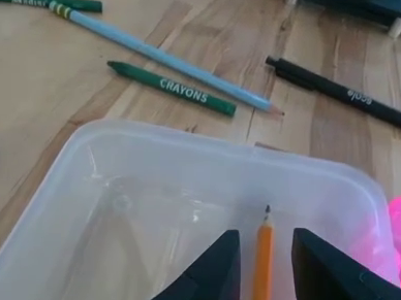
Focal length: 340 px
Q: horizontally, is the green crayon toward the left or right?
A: Left
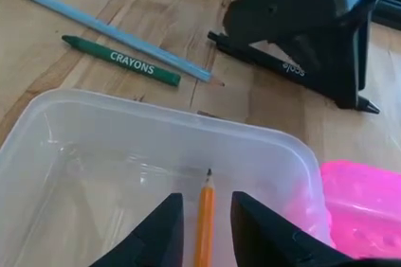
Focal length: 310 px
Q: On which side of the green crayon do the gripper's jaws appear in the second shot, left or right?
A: Right
